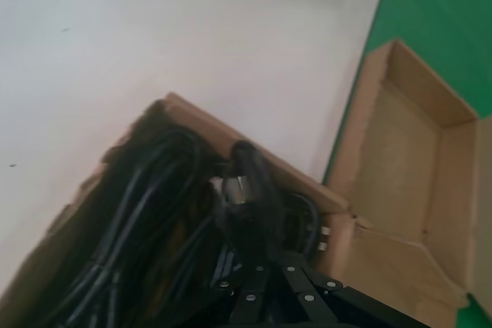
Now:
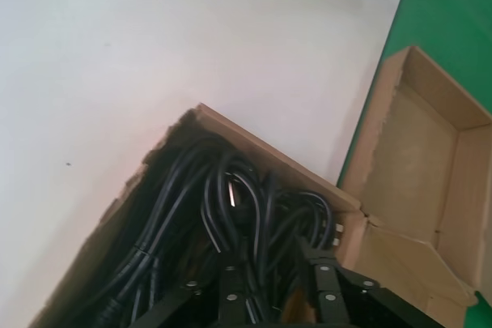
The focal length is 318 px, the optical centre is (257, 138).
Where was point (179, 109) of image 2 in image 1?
[147, 103]
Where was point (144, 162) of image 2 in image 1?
[103, 161]
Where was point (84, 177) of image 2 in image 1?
[33, 181]
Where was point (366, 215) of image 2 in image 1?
[354, 216]
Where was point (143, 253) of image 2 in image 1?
[100, 267]
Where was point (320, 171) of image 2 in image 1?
[303, 167]
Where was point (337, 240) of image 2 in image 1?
[323, 244]
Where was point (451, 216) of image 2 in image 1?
[439, 215]
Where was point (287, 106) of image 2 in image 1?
[267, 101]
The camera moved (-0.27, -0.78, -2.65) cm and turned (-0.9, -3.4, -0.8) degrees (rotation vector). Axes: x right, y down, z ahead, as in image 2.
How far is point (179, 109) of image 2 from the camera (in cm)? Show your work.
In image 1: (147, 103)
Lens distortion: small
Corrected for the turn = (147, 103) rotated by (0.9, 3.4, 0.8) degrees = (168, 97)
Disparity in y = 97 - 109 = -12 px
Pixels from centre = 97 - 138 = -41 px
Depth = (focal length · move down - pixels from centre · move ahead) / disparity = (318 · (-0.78) - (-41) · (-2.65)) / (-12) = (-248.04 - 108.65) / (-12) = -356.69 / (-12) = 29.7 cm
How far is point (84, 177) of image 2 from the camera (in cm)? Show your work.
In image 1: (33, 181)
Lens distortion: small
Corrected for the turn = (33, 181) rotated by (0.9, 3.4, 0.8) degrees = (60, 171)
Disparity in x = 60 - 84 = -24 px
Pixels from centre = 60 - 257 = -197 px
Depth = (focal length · move right - pixels from centre · move ahead) / disparity = (318 · (-0.27) - (-197) · (-2.65)) / (-24) = (-85.86 - 522.05) / (-24) = -607.91 / (-24) = 25.3 cm
